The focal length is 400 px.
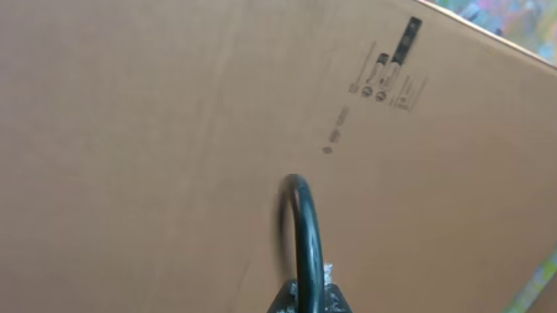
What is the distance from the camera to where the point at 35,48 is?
17.85 inches

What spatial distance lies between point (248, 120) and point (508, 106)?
44.3cm

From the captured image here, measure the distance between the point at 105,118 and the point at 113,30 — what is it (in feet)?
0.349

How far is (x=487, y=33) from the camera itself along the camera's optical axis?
579mm

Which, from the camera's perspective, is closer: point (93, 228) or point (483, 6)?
point (93, 228)

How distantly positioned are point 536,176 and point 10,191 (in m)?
0.864

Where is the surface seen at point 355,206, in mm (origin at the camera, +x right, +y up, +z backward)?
(130, -84, -663)

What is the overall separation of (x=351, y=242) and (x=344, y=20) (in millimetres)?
378

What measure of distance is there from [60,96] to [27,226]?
182 mm

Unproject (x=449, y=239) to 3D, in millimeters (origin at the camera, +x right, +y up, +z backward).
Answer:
(338, -165, -760)

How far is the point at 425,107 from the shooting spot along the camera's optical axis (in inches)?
23.93

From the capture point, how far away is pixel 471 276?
83.5 centimetres

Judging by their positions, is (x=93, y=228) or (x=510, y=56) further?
(x=510, y=56)

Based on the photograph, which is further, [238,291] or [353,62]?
[238,291]

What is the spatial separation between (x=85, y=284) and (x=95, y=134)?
9.24 inches

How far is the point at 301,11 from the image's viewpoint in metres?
0.498

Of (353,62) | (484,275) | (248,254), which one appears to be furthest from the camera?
(484,275)

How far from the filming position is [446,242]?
763 millimetres

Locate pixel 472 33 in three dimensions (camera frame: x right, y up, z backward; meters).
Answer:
(0.288, 0.182, -0.568)

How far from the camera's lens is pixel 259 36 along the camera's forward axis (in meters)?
0.500

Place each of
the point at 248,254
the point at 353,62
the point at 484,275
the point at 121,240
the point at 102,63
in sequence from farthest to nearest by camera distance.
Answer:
the point at 484,275, the point at 248,254, the point at 121,240, the point at 353,62, the point at 102,63

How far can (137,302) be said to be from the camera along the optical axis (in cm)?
63.8

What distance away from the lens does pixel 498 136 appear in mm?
671
